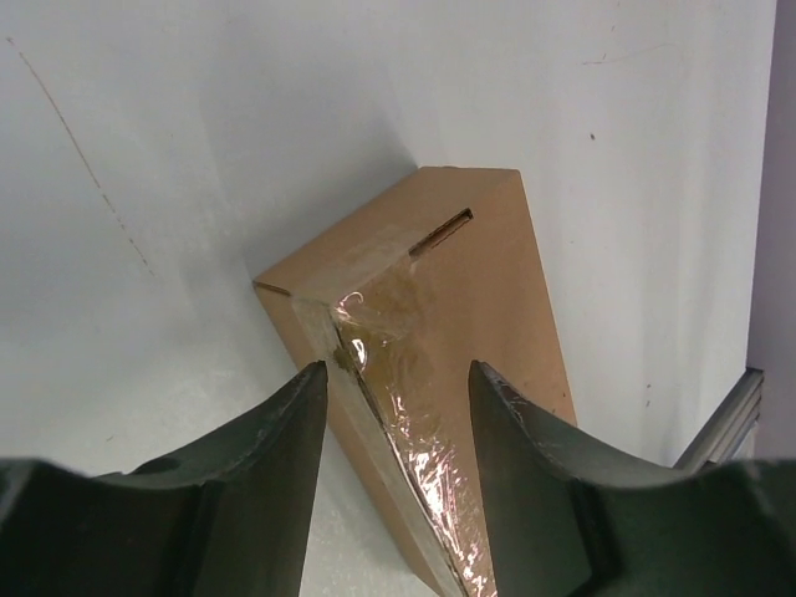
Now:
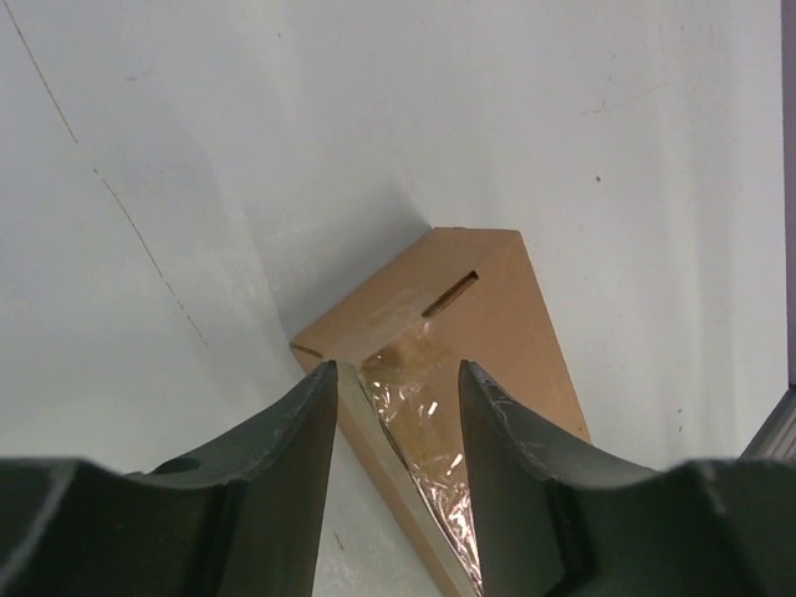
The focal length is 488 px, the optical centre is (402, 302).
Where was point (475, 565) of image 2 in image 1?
[451, 536]
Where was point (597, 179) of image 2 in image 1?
[591, 137]
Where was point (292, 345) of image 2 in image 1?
[256, 283]
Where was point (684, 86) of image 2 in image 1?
[683, 50]
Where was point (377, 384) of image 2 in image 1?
[354, 328]
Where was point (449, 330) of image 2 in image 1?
[437, 273]
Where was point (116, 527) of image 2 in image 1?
on the gripper
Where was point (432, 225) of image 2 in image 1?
[419, 164]
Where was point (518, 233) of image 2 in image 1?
[517, 172]
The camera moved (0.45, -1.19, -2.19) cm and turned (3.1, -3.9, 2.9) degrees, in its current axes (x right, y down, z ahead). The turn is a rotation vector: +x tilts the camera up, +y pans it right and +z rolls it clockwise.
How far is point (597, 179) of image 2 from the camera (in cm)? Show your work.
Same point in image 1: (591, 137)
Lens distortion: small
With the camera's turn undone = (591, 137) rotated by (-3.1, 3.9, -2.9) degrees = (618, 151)
Shift in y = 151 - 179 = -28 px
Pixels from centre = 151 - 302 = -151 px
Depth = (focal length × move down - pixels from centre × move ahead) / shift = (488 × (-1.19) - (-151) × (-2.19)) / (-28) = (-580.72 - 330.69) / (-28) = -911.41 / (-28) = 32.6 cm
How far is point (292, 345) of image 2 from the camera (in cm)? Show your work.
Same point in image 1: (256, 283)
Lens distortion: small
With the camera's turn undone = (256, 283) rotated by (-3.1, 3.9, -2.9) degrees = (291, 316)
Shift in y = 316 - 345 = -29 px
Pixels from centre = 316 - 302 = 14 px
Depth = (focal length × move down - pixels from centre × move ahead) / shift = (488 × (-1.19) - 14 × (-2.19)) / (-29) = (-580.72 - (-30.66)) / (-29) = -550.06 / (-29) = 19.0 cm
